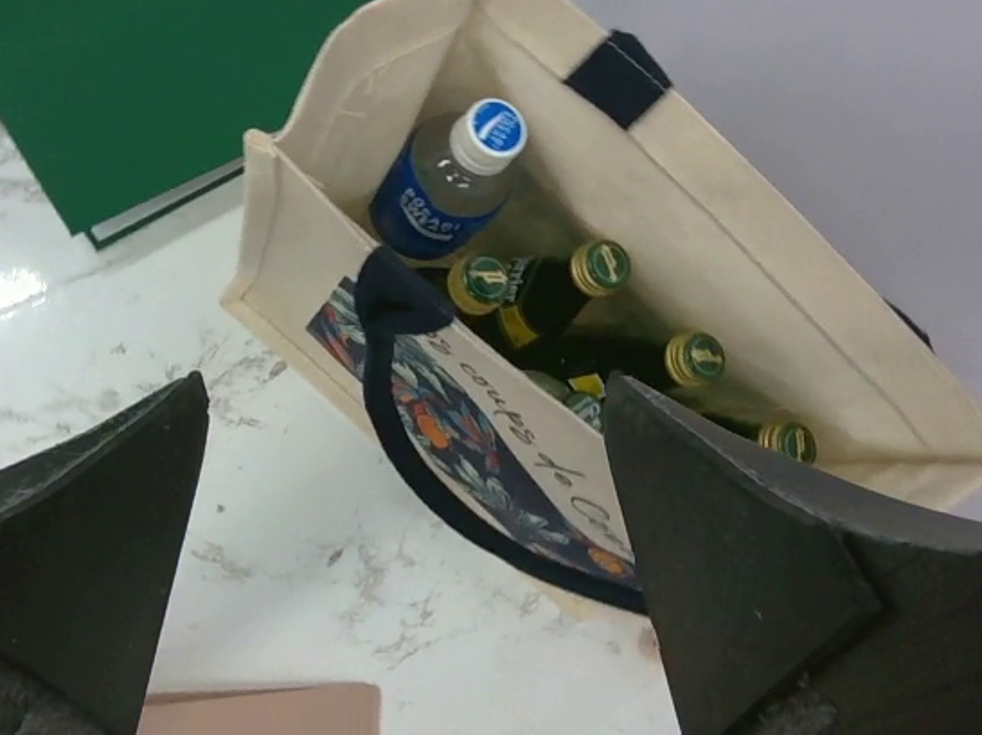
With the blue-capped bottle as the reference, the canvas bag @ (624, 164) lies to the right in the picture.
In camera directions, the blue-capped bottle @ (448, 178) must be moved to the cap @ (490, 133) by 2 cm right, 2 cm up and 3 cm back.
